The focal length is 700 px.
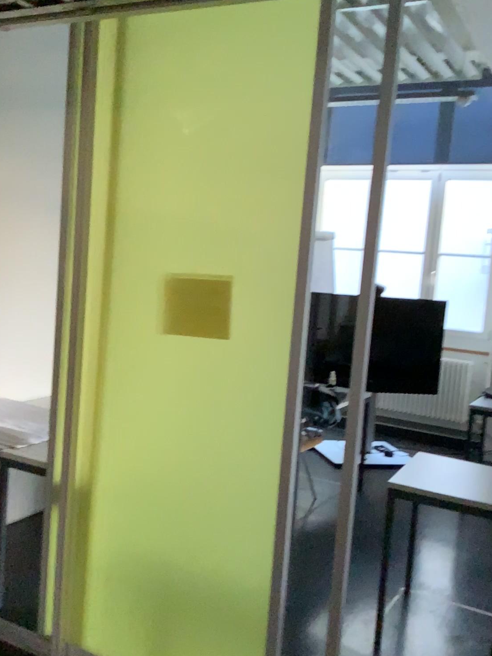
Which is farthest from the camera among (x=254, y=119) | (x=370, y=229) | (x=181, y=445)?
(x=181, y=445)

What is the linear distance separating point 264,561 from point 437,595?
1683mm

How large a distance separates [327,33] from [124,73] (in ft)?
3.01

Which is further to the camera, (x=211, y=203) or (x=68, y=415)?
(x=68, y=415)

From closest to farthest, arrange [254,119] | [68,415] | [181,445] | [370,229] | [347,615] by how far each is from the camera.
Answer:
[370,229]
[254,119]
[181,445]
[68,415]
[347,615]

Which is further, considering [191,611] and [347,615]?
[347,615]

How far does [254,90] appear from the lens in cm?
234

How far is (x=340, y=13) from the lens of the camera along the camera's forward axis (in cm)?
215

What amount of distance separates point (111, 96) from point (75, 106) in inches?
5.8

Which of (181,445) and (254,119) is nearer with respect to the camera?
(254,119)

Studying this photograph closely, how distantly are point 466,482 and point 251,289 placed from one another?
1.53m

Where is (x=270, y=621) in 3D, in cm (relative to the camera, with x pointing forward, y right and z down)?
(242, 8, 100)

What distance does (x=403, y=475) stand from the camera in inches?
128

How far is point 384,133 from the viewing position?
2193 millimetres

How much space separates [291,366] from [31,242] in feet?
7.90

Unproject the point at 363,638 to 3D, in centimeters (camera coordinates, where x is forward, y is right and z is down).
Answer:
(323, 53, 140)

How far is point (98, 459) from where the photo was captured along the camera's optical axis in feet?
8.98

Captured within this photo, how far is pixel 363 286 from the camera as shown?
2236 millimetres

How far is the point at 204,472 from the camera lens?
2.51 m

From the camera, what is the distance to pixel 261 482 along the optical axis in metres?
2.40

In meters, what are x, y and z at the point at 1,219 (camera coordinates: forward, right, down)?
(3.87, -1.36, -0.60)

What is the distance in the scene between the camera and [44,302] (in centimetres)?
431

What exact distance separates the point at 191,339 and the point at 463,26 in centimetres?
261
